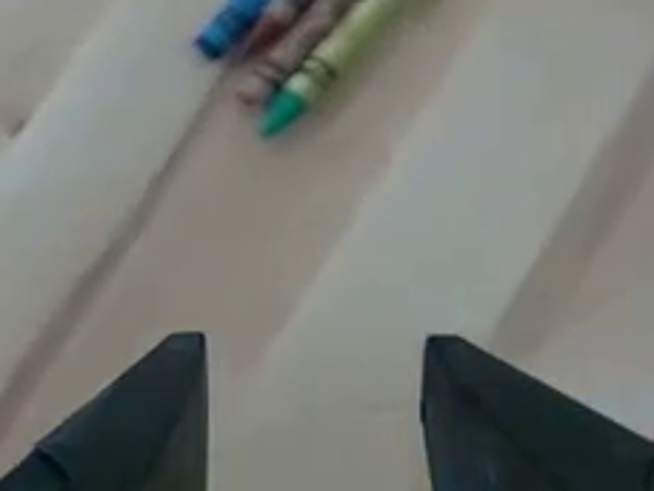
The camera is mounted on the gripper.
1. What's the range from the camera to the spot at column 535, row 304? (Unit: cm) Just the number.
23.7
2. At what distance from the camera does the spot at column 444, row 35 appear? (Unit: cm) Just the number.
24.9
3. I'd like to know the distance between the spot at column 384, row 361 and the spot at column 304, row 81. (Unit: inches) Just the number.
2.9
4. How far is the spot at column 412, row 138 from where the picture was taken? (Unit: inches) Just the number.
9.6
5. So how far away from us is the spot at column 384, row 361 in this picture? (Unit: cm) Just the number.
23.4
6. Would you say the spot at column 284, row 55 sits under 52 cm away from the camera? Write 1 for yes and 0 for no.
1
